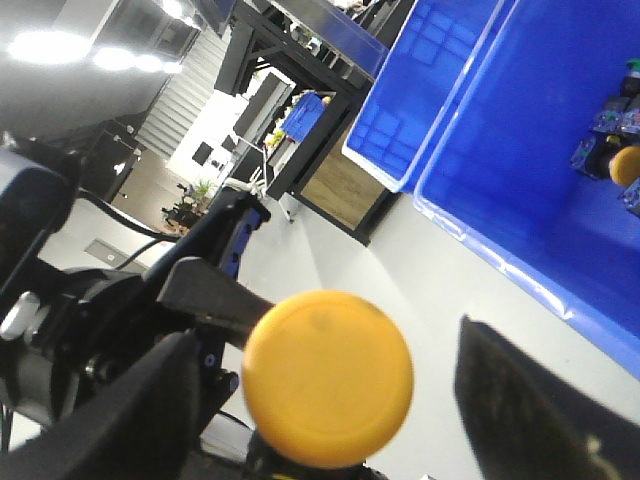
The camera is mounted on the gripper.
measured depth of pixel column 98, row 443	7.1 cm
pixel column 631, row 54 observed depth	50.7 cm
range delta pixel column 389, row 253 minus pixel column 359, row 314	271.0 cm
pixel column 515, row 187 z distance from camera	53.0 cm
closest between pixel column 512, row 270 and pixel column 102, row 273	Pixel column 102, row 273
line length pixel column 98, row 443 to pixel column 389, row 253	278.9 cm
